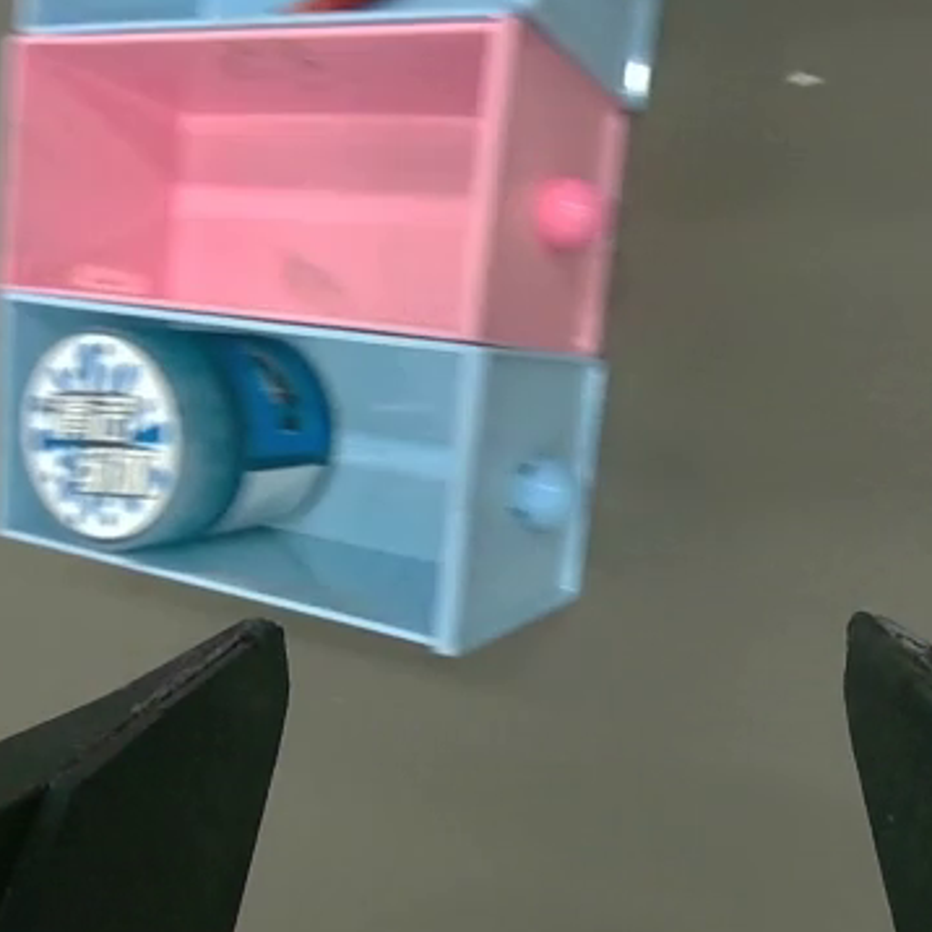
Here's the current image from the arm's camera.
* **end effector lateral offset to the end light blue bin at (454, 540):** left by 2.5 centimetres
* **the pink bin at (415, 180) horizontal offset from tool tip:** left by 4.6 centimetres
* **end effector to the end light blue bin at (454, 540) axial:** 6.8 centimetres
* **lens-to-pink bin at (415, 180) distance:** 32.1 centimetres
